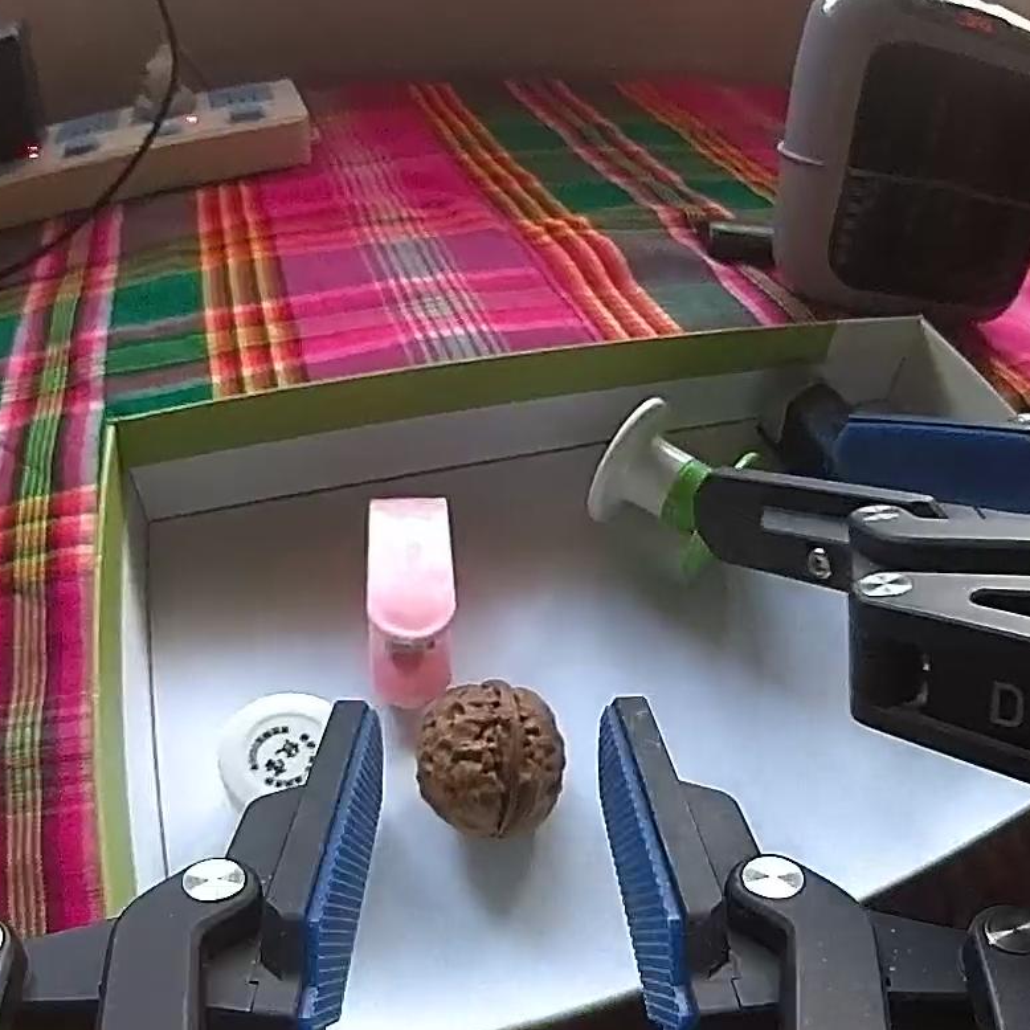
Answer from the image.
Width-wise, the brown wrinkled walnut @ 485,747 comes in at 1.1 inches.
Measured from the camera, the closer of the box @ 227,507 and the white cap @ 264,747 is the white cap.
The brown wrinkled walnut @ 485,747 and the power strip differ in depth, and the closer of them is the brown wrinkled walnut.
